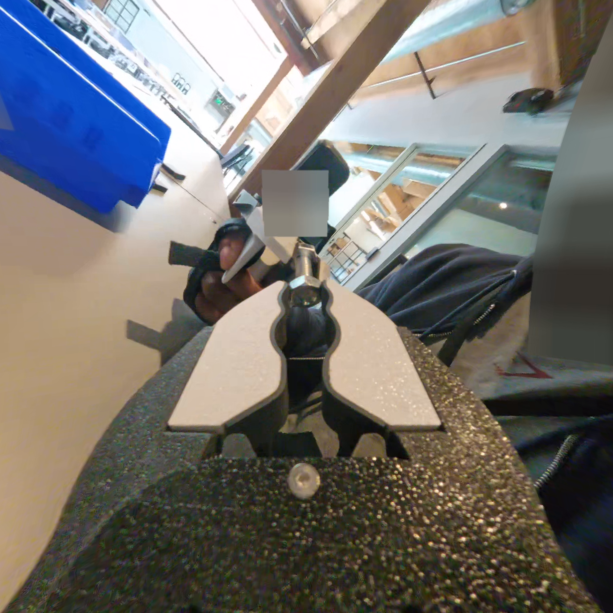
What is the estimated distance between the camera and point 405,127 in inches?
126.74

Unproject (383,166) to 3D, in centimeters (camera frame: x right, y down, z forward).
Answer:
(110.0, -200.3, 367.0)

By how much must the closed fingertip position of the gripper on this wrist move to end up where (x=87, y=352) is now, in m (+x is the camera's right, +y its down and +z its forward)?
(-0.135, 0.040, 0.016)

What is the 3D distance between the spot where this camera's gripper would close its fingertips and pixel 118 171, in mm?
258

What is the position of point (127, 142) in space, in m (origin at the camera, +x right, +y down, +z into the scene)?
(-0.173, -0.159, 0.249)

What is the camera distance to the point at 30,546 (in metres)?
0.09

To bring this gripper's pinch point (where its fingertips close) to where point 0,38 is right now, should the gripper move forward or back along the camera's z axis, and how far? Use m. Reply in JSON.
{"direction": "forward", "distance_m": 0.048}

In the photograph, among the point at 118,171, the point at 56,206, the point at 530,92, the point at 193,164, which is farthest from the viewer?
the point at 530,92

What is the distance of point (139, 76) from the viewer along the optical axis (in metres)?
4.22

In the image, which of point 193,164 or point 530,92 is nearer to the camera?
point 193,164

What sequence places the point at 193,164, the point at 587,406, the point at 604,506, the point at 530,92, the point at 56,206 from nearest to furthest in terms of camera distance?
the point at 604,506 < the point at 587,406 < the point at 56,206 < the point at 193,164 < the point at 530,92

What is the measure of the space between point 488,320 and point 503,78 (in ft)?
11.24

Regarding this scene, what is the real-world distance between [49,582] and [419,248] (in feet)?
8.21

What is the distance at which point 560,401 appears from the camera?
21.1 centimetres

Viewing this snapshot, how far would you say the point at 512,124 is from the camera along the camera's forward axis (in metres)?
2.08

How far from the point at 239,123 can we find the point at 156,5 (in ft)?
6.18

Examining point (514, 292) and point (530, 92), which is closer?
point (514, 292)

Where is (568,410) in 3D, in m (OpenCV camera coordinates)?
(0.212, 0.084, 0.208)

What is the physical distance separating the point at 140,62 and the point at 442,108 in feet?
15.20

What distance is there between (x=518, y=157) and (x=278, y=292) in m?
2.78

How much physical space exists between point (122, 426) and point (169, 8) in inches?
264.04

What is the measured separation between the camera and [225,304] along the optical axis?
22.7 cm

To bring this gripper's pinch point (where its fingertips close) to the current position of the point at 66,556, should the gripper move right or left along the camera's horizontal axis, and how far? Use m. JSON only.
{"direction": "left", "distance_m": 0.039}

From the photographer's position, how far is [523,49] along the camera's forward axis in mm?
2286

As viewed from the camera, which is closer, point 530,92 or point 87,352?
point 87,352

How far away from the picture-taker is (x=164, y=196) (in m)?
0.48

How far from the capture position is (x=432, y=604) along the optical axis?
0.118ft
